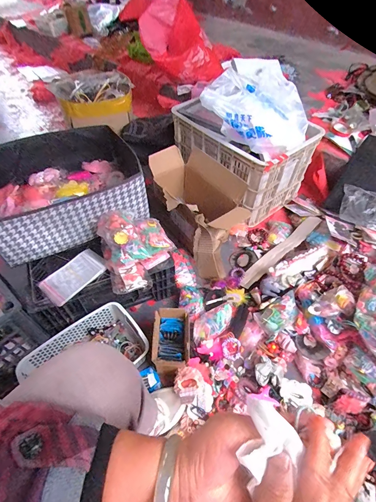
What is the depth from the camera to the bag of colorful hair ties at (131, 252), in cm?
74.0
